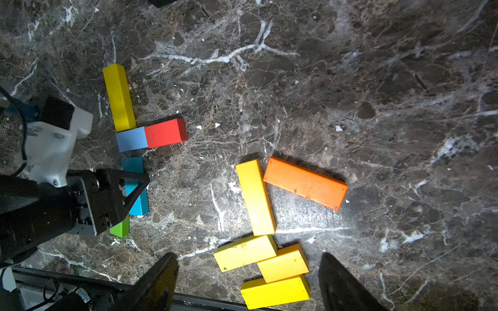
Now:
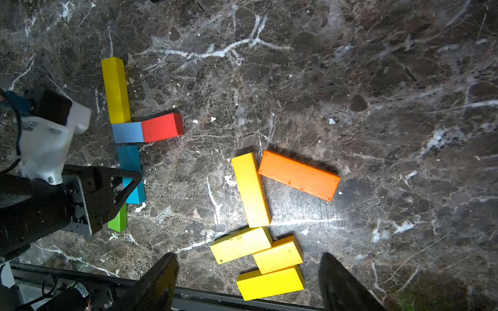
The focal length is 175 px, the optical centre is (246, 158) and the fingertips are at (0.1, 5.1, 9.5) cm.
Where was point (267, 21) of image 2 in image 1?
[273, 26]
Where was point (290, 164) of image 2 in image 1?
[295, 172]
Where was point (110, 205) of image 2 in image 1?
[118, 207]
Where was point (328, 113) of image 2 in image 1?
[335, 120]
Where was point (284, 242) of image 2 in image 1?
[289, 250]
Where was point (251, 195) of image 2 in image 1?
[255, 202]
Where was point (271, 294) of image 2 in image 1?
[276, 303]
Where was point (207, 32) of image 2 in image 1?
[211, 37]
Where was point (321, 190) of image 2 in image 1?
[328, 199]
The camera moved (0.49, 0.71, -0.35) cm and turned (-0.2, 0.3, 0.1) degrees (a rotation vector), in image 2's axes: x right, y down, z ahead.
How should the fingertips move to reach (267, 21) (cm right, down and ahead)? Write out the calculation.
In image 1: (273, 26)
Lens distortion: small
Without the rotation = (273, 26) rotated by (0.2, -0.3, -0.1) degrees = (272, 25)
Shift in x = 272 - 267 = 5 px, too small to triangulate
Depth by eye ≈ 19.8 cm
Right of the camera ≈ 2.4 cm
Down from the camera ≈ -14.6 cm
Offset = (right, down, depth) - fingertips = (2.4, -14.6, 19.8) - (0.1, 5.1, 9.5) = (2.3, -19.7, 10.3) cm
Between the fingers? no
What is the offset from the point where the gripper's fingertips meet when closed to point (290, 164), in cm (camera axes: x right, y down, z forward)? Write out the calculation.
In image 1: (295, 172)
Lens distortion: small
Without the rotation = (295, 172) rotated by (0.2, -0.3, -0.1) degrees = (294, 171)
Shift in y = 171 - 164 = 7 px, too small to triangulate
Depth by eye ≈ 20.2 cm
Right of the camera = (x - centre x) · depth / focal length = (290 - 246) · 20.2 / 175 = 5.1 cm
Down from the camera = (y - centre y) · depth / focal length = (164 - 158) · 20.2 / 175 = 0.7 cm
Offset = (right, down, depth) - fingertips = (5.1, 0.7, 20.2) - (0.1, 5.1, 9.5) = (5.0, -4.4, 10.7) cm
Between the fingers? no
